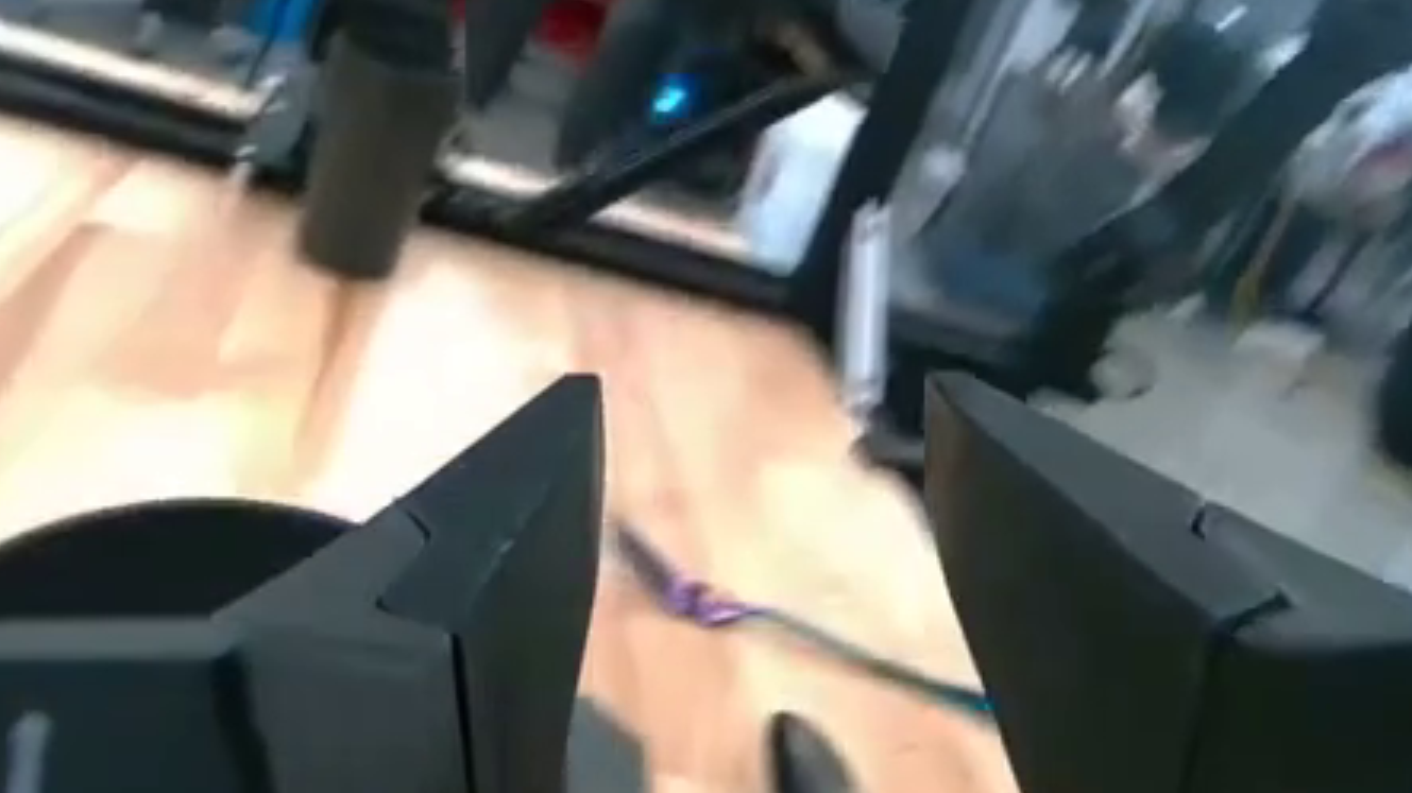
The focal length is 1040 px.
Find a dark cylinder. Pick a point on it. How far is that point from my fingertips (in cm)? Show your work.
Where the fingertips would meet: at (773, 429), depth ≈ 11.0 cm
Dark cylinder: at (384, 97), depth ≈ 57.3 cm
Forward = object depth - fingertip depth = 57.3 - 11.0 = 46.3 cm
Right of the fingertips ≈ -17.3 cm
Down from the fingertips ≈ -10.3 cm
Total distance = √(forward² + right² + down²) = √(46.3² + (-17.3)² + (-10.3)²) = 50.5 cm
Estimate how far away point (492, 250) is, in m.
0.722
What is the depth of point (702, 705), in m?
0.385
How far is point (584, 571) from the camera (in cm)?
9.3
